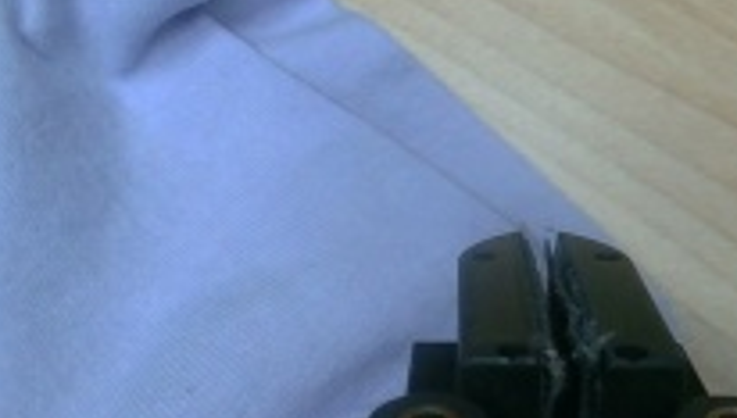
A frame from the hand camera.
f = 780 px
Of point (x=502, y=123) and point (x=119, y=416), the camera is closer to point (x=119, y=416).
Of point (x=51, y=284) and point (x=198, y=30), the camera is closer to point (x=51, y=284).
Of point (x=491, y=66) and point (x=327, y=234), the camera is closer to point (x=327, y=234).
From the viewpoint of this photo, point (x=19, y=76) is 14.2 centimeters away.
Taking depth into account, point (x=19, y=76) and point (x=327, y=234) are 6.1 centimeters apart.
